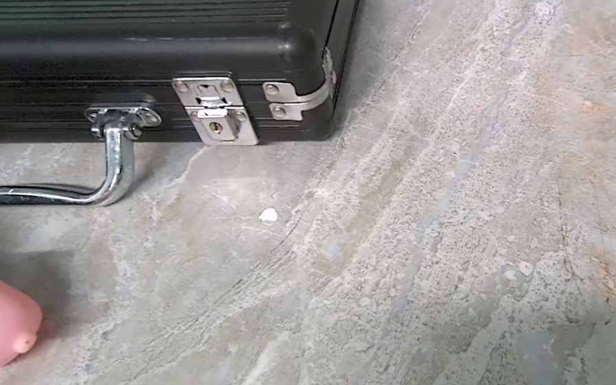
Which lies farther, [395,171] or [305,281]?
[395,171]

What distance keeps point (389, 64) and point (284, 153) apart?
0.09 meters

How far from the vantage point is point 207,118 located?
0.26 metres

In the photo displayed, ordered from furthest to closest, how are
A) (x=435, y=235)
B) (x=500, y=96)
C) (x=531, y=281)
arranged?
1. (x=500, y=96)
2. (x=435, y=235)
3. (x=531, y=281)

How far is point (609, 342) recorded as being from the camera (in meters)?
0.16

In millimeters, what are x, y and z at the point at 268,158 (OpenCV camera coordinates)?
(-18, -17, 259)

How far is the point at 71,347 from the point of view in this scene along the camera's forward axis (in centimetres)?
22.0

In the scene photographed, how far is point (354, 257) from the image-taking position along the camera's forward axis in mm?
212

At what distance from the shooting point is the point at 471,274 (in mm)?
193

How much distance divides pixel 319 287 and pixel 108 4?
6.25 inches

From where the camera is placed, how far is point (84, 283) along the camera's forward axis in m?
0.24

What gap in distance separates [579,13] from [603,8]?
0.02 meters

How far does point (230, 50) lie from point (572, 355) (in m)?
0.19

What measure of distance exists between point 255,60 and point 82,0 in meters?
0.09

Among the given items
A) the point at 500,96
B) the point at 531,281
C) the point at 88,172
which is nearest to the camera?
the point at 531,281

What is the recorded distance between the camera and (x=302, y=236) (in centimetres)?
22.5

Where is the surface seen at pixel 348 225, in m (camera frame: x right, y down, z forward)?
(0.021, 0.014, 0.223)

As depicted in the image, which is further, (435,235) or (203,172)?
(203,172)

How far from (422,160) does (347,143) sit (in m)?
0.04

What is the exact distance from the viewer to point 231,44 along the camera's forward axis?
22.1cm

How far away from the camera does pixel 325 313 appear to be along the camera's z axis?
201mm

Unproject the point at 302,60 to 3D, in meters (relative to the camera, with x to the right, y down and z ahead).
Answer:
(-0.001, -0.058, 0.223)
